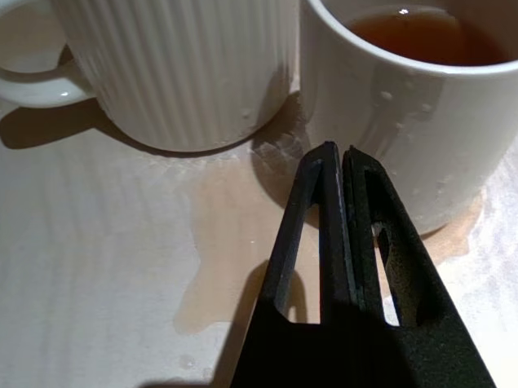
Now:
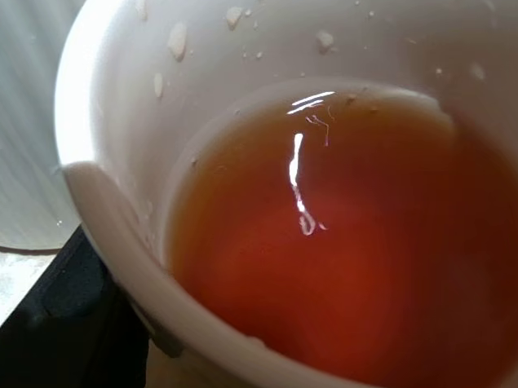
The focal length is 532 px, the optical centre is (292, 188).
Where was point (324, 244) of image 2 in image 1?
hidden
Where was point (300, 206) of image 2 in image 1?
hidden
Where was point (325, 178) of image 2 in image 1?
hidden
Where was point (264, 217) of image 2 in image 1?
hidden
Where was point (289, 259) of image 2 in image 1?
hidden
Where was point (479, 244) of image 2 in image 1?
hidden
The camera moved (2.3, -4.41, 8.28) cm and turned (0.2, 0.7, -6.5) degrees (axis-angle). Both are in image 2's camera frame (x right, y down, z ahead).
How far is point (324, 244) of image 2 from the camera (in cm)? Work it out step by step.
Match in image 1: hidden, so can't triangulate
Estimated depth ≈ 12.6 cm
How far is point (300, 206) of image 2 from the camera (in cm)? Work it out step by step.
Match in image 1: hidden, so can't triangulate
Estimated depth ≈ 12.7 cm
